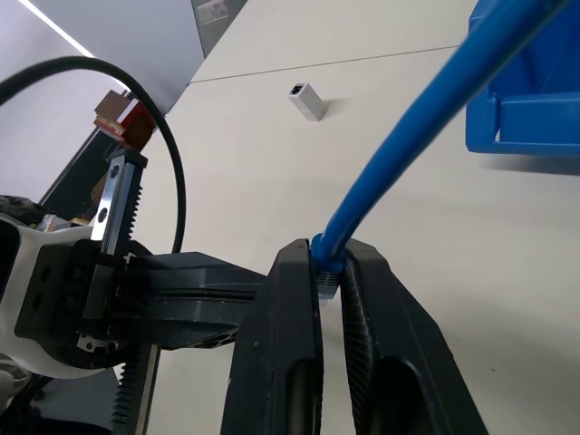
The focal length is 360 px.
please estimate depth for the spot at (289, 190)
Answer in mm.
The depth of the spot at (289, 190) is 319 millimeters.
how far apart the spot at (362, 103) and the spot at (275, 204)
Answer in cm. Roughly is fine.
The Euclidean distance from the spot at (362, 103) to the spot at (275, 204) measures 12 centimeters.
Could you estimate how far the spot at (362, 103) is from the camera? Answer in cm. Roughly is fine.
In camera coordinates, the spot at (362, 103) has a depth of 32 centimeters.
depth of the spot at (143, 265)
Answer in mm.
The spot at (143, 265) is at a depth of 146 millimeters.
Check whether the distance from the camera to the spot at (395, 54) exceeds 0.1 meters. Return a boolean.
True
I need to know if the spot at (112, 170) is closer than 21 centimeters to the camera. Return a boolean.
True
